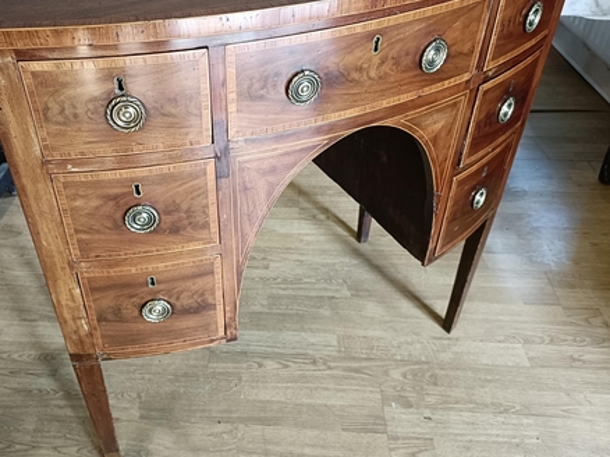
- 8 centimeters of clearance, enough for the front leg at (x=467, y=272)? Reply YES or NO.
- YES
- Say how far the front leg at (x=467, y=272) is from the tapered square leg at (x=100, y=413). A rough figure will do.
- about 88 centimeters
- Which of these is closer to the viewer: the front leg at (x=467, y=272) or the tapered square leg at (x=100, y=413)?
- the tapered square leg
